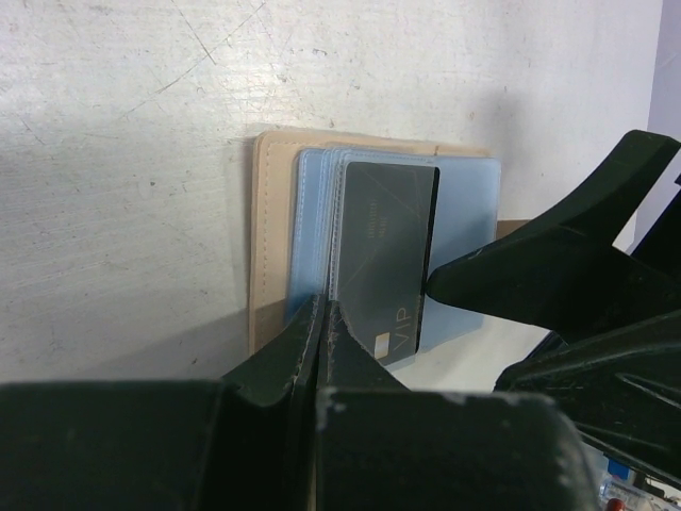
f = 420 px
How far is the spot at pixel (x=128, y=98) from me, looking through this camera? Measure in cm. around 10.4 cm
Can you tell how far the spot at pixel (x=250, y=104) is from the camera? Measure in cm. around 12.8 cm
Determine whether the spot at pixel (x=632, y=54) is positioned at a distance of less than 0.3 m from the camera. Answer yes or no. no
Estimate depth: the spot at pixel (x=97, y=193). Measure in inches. around 4.0 in
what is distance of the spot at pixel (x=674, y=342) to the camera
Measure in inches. around 4.6 in
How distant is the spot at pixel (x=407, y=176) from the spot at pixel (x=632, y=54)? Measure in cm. around 43.8 cm
